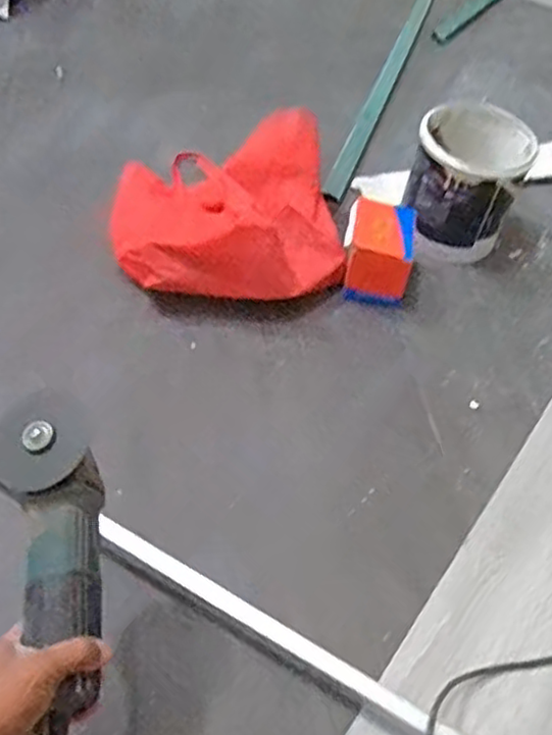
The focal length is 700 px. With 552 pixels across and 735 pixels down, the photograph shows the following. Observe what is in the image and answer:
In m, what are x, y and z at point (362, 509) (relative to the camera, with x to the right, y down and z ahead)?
(0.110, 0.179, 0.895)

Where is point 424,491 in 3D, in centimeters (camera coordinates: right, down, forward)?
(19.0, 15.8, 89.9)

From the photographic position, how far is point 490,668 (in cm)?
75.5

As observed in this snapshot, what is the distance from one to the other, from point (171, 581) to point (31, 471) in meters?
0.22

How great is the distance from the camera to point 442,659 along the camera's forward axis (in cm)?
76.0

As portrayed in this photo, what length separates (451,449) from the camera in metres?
0.93

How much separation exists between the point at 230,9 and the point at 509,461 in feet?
3.87

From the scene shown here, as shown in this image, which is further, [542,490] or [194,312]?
[194,312]

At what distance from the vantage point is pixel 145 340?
3.353ft

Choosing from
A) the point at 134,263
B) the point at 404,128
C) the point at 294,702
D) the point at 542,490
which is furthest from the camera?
the point at 404,128

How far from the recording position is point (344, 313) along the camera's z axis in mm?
1059

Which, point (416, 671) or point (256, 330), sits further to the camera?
point (256, 330)

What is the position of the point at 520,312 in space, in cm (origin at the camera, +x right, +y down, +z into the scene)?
(38.2, -8.6, 109.3)

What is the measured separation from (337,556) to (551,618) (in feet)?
0.82

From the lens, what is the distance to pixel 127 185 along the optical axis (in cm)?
114.0

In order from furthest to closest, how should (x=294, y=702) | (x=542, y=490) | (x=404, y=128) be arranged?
(x=404, y=128), (x=542, y=490), (x=294, y=702)

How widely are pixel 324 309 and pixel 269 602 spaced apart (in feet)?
1.47

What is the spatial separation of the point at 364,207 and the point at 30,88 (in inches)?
30.86

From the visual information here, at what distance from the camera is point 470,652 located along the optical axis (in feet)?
2.51

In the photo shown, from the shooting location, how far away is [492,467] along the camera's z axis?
911 mm

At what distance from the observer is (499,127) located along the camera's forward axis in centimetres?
109.9

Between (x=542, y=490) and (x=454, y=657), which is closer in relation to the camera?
(x=454, y=657)

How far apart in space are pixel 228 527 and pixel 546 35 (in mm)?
1423
